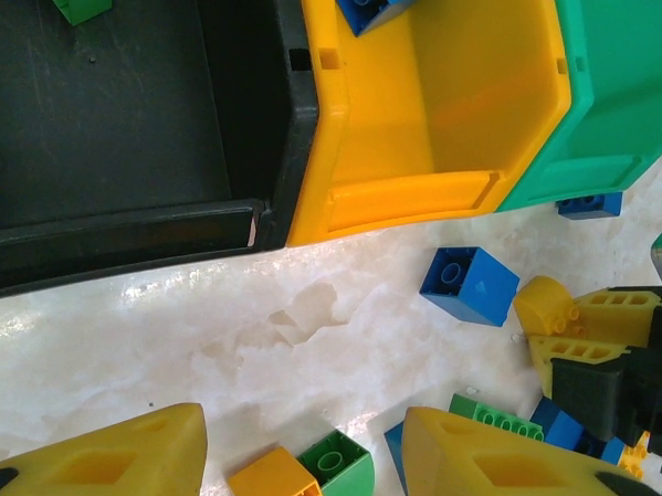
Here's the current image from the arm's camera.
To spot the loose blue lego located at column 469, row 285 near the end of an edge-to-edge sweep of the photo, should the sweep begin at the right or left edge? Answer: left
Hooking the orange-yellow bin located at column 453, row 109 and towing it rightward across the picture would take it which way, toward the centre or away from the centre? Answer: away from the centre
Which way should the black bin located at column 98, row 122 slide to get farther from the centre of the photo, left or right? Answer: left
If someone wants the gripper to back off from the loose blue lego located at column 469, row 285, which way, right or left, should they move it in the camera's view? Answer: left
Should the camera pan left to bring the black bin located at column 98, row 122 to the centre of the shot? Answer: yes
